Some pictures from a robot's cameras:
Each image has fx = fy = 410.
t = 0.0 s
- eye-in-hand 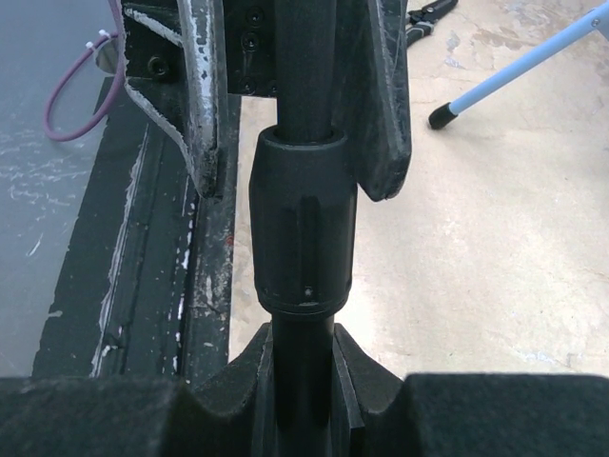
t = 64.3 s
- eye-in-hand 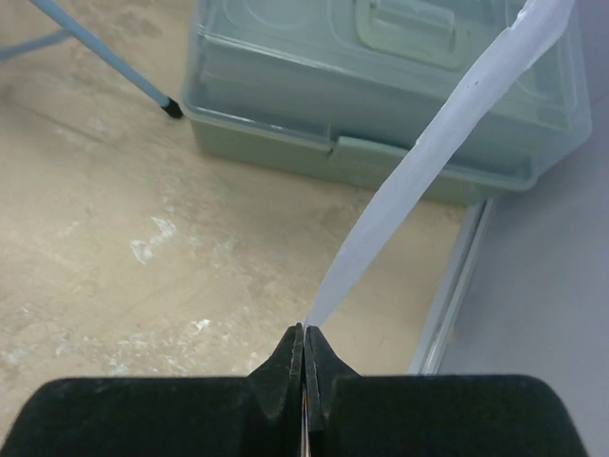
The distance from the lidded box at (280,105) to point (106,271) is 27.3cm.
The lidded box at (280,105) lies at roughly 41.6cm from the camera.
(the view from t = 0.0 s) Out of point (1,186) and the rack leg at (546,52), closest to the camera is the rack leg at (546,52).
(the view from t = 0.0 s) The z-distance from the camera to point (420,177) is 39.9cm.
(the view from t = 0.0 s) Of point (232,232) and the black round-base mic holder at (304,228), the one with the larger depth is point (232,232).
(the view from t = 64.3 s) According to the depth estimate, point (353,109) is 40.9cm from the camera.
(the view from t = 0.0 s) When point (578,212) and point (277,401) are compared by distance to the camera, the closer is point (277,401).
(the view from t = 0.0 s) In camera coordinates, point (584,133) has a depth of 41.5cm.
